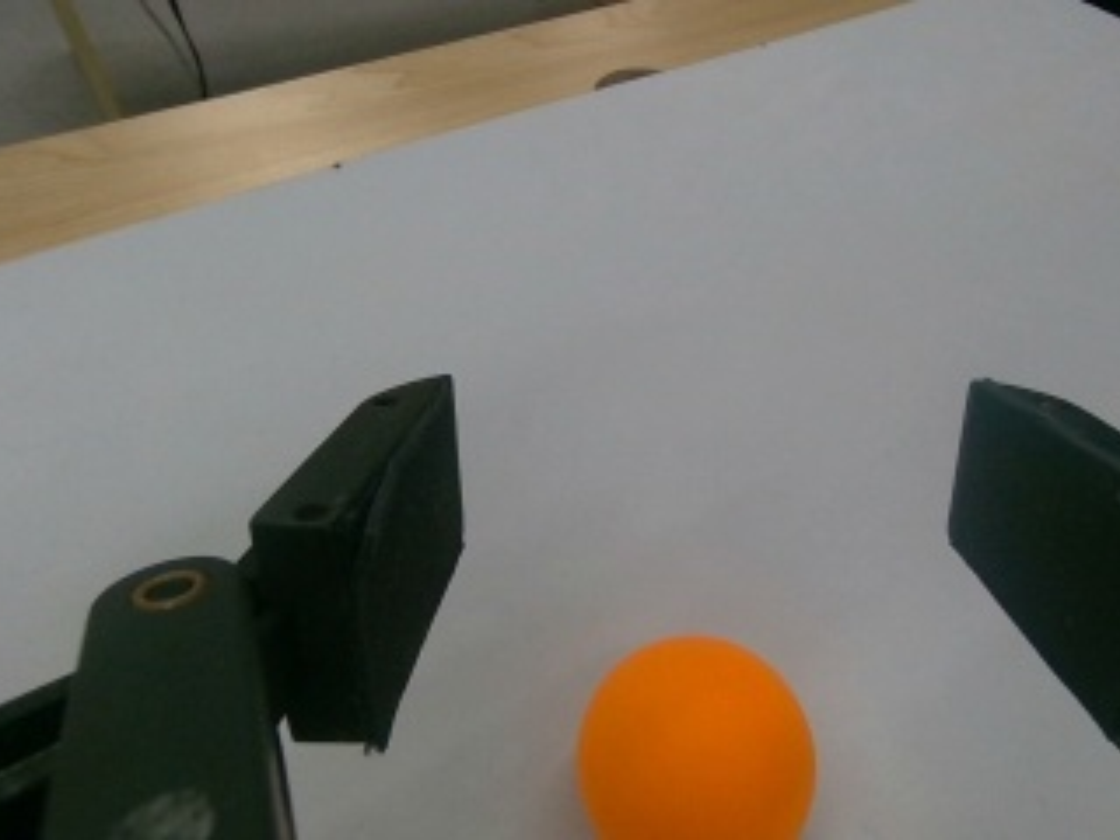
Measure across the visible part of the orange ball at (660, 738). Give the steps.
Actual size ≈ 3.7 cm
Edge pixels: (579, 738), (810, 738)
Size in the image = 810 - 579 = 231 px
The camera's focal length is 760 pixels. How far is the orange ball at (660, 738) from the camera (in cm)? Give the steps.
Depth = focal length × actual size / size in the image = 760 × 3.7 / 231 = 12.2 cm
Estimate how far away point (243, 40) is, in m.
1.351
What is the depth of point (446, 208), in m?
0.250
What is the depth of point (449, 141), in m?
0.276
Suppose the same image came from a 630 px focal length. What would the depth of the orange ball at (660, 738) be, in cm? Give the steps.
Depth = focal length × actual size / size in the image = 630 × 3.7 / 231 = 10.1 cm
